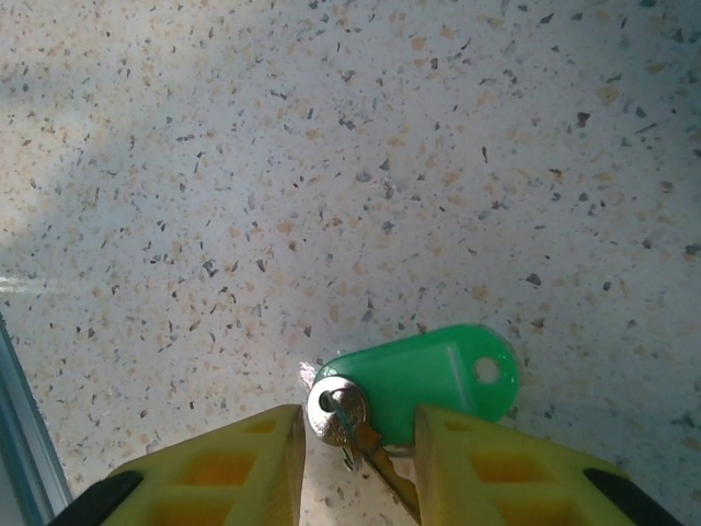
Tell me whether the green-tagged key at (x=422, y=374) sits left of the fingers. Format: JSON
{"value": false}

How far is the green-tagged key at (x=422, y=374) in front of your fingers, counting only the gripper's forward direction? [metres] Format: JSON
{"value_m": 0.008}

